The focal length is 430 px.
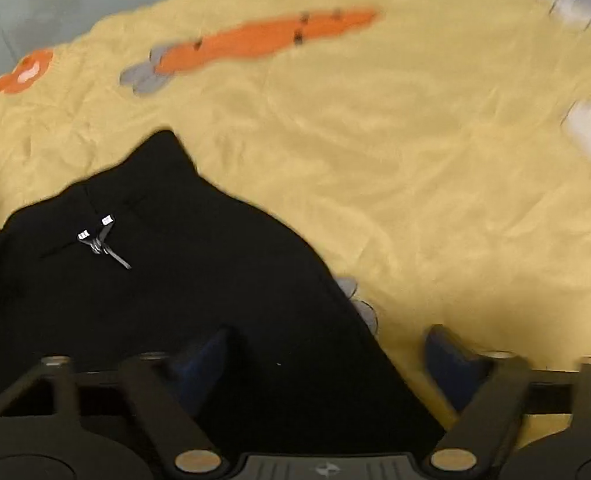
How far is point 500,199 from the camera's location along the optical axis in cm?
18.2

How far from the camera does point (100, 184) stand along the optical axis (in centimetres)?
23.2

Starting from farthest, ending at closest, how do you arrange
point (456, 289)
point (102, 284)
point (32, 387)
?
point (102, 284) > point (456, 289) > point (32, 387)

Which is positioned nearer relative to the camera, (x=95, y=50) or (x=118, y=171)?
(x=118, y=171)

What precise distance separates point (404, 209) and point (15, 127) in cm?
32.9

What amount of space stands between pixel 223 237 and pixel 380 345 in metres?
0.083

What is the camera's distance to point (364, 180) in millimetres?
204

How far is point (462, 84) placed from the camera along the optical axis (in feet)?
0.794

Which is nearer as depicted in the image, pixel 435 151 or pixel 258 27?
pixel 435 151

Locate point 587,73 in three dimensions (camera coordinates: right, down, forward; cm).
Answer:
(20.0, -11.6, 23.5)

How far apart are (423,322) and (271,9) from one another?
0.322 metres

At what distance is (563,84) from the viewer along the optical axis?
231 millimetres

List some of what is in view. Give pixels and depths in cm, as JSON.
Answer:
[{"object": "pants", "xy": [158, 296], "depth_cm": 17.8}]

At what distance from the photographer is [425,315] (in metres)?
0.156

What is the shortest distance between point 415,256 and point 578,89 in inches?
6.94

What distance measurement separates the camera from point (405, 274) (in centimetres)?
16.9

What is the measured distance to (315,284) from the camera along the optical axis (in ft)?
0.544

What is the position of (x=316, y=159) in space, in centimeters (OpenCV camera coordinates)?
(1.0, -4.1, 21.9)
